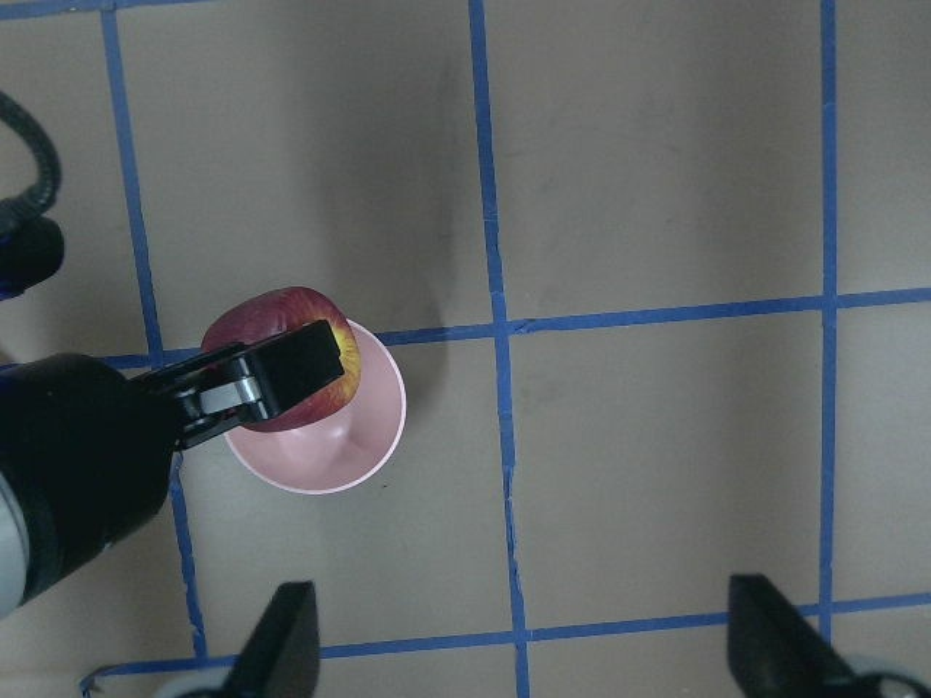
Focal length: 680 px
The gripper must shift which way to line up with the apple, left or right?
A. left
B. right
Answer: A
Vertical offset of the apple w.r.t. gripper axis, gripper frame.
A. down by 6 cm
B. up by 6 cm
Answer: B
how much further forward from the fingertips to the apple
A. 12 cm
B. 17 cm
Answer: B
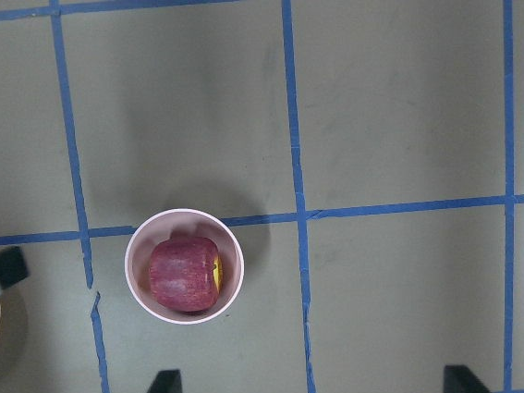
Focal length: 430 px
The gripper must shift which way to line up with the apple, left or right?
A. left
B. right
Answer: A
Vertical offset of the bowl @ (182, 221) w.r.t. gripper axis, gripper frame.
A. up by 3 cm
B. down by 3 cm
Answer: A
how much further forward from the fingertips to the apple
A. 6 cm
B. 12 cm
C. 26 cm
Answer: C
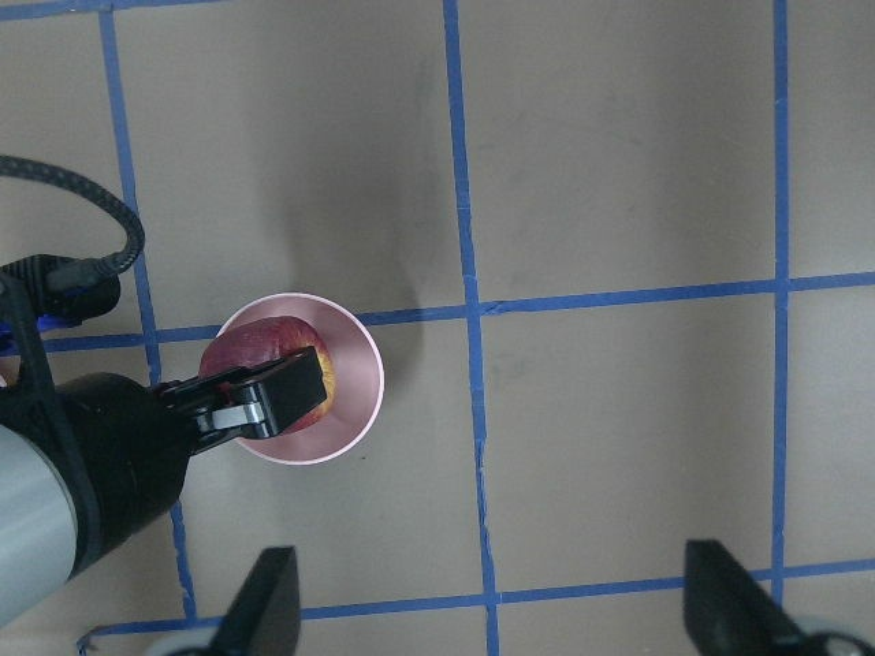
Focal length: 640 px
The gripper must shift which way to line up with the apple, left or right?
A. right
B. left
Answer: B
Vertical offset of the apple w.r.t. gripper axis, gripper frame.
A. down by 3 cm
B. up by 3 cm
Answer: B
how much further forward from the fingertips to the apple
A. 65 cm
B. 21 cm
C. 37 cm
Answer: B
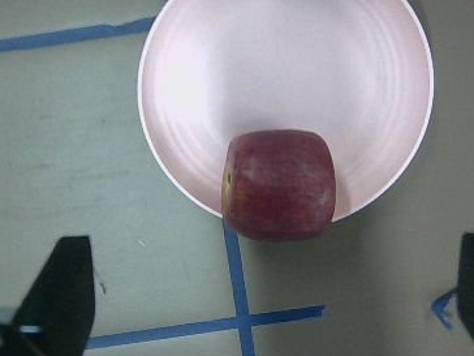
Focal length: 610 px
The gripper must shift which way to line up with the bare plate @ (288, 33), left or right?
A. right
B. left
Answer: A
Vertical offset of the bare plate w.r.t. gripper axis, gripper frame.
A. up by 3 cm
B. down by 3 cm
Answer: A
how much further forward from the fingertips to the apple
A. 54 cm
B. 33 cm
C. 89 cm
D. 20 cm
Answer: D
